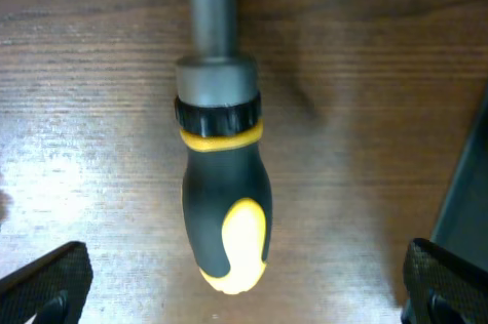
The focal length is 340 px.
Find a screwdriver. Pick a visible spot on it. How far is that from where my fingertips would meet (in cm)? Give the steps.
Where the fingertips would meet: at (246, 257), depth ~ 9.5 cm
Screwdriver: at (226, 190), depth ~ 9.5 cm
Ahead = object depth - fingertip depth = 9.5 - 9.5 = 0.0 cm
Right of the fingertips ~ -0.6 cm
Down from the fingertips ~ -1.9 cm
Total distance = sqrt(ahead**2 + right**2 + down**2) = sqrt(0.0**2 + (-0.6)**2 + (-1.9)**2) = 2.0 cm
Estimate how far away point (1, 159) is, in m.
0.12
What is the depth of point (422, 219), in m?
0.14
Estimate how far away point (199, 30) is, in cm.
8.4
